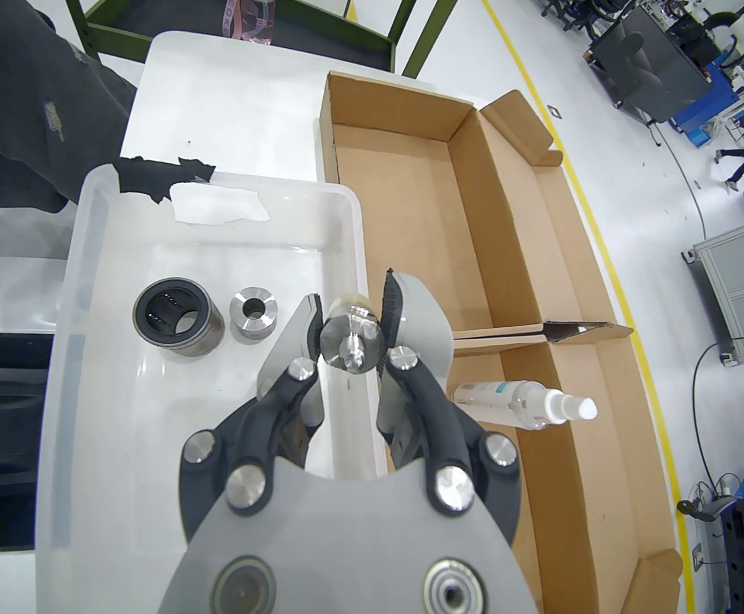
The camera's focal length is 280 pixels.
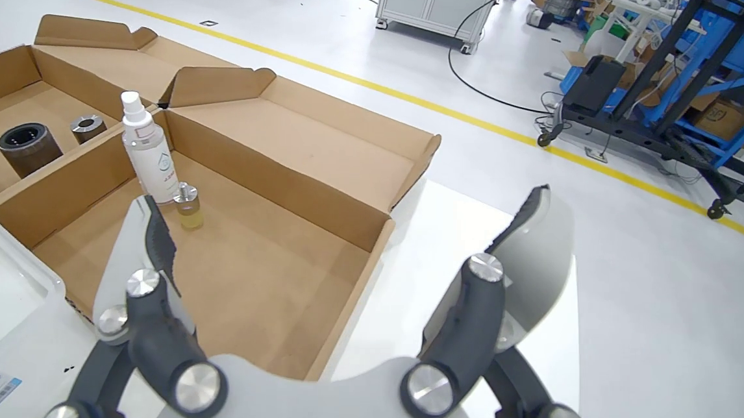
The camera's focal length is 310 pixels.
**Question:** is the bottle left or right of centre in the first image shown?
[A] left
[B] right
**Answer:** B

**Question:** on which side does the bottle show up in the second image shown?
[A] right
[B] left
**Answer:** B

